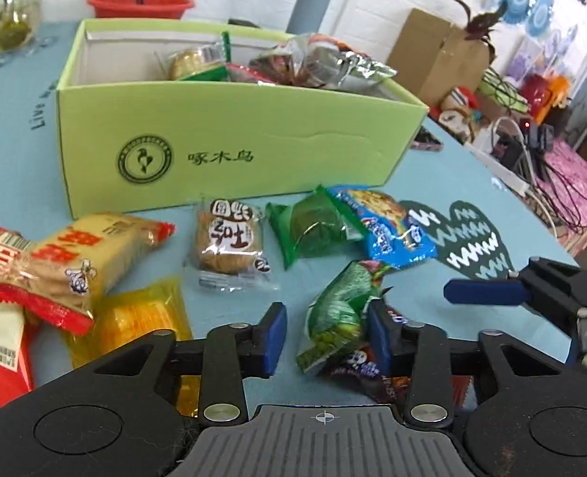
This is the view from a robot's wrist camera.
The camera's distance to pixel (184,148) comes out to 20cm.
From the viewpoint of this photo, pixel (325,347) is 16cm away.
In this image, the depth of pixel (558,263) is roughly 19cm.
From the viewpoint of this photo, pixel (492,113) is 81cm away.
Of the pair pixel (277,57) and pixel (518,5), the one farther out is pixel (518,5).
From the lens, pixel (86,172) is about 18cm away.
The estimated distance from pixel (558,263) to pixel (518,5) is 128cm.
